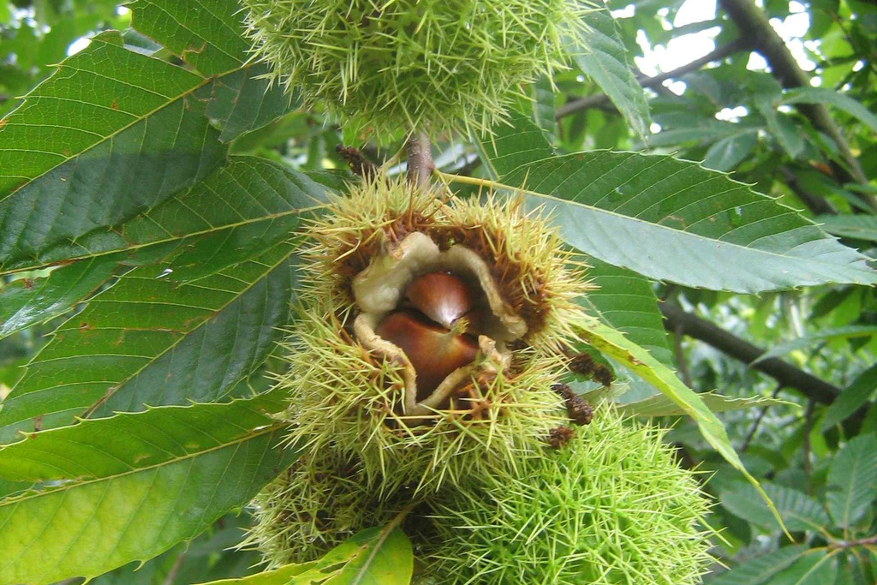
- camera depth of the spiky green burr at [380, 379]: 223 millimeters
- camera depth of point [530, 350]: 241 millimeters
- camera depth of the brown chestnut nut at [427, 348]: 234 millimeters
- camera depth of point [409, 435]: 220 millimeters
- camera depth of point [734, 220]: 277 millimeters
